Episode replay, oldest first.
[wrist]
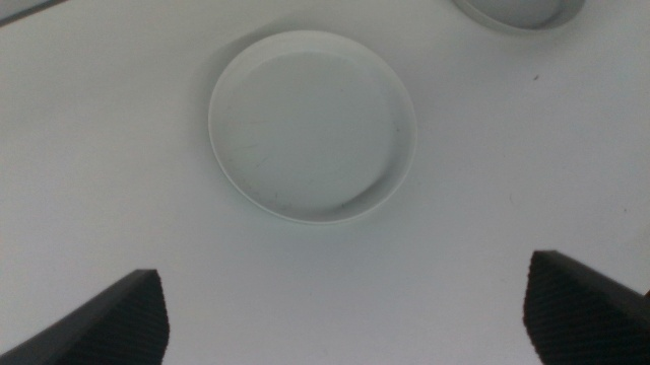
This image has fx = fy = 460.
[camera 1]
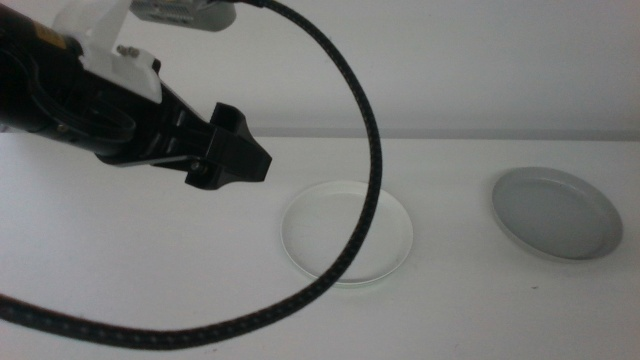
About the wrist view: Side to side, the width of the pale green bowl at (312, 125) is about seven inches.
